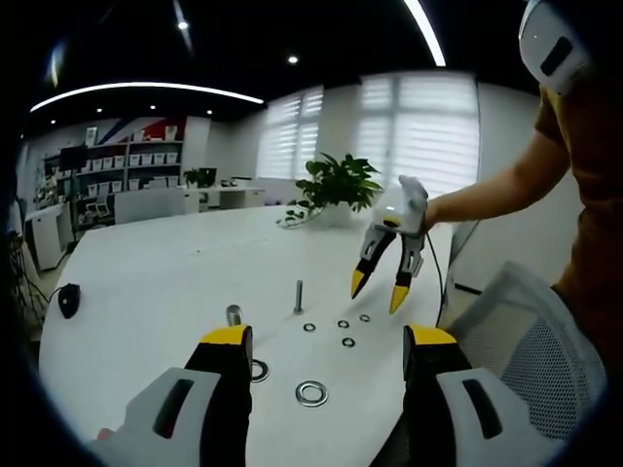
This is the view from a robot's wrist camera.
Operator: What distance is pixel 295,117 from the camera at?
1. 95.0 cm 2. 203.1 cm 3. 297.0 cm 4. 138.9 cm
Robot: 3
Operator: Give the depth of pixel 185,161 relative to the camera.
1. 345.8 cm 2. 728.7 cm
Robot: 1
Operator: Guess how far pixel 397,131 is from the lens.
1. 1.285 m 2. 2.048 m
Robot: 2
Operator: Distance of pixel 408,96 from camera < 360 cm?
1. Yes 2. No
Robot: 1
